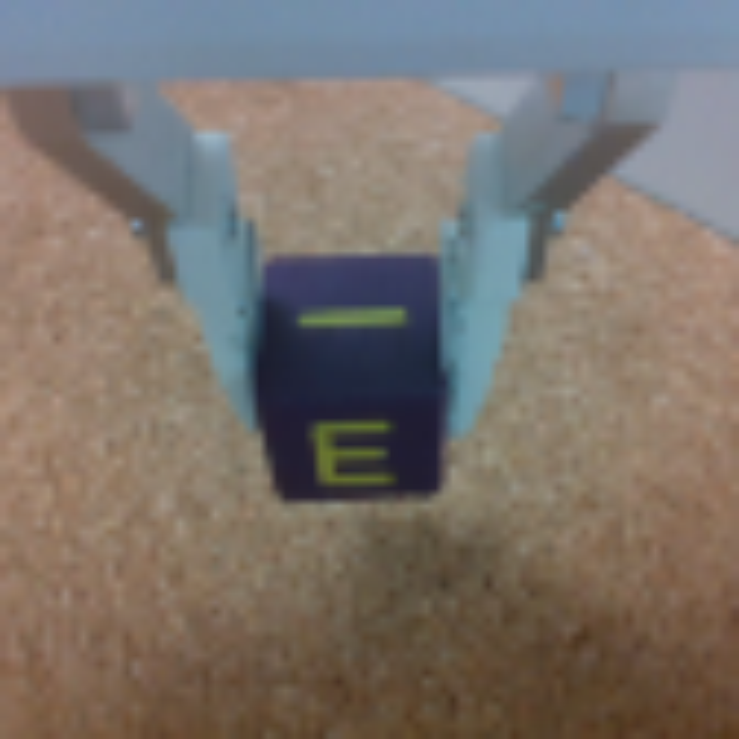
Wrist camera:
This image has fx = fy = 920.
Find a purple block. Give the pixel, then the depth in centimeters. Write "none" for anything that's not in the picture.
(356, 400), 18.0 centimetres

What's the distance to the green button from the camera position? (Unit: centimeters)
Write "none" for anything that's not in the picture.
none

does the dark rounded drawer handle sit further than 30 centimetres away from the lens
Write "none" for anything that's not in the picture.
none

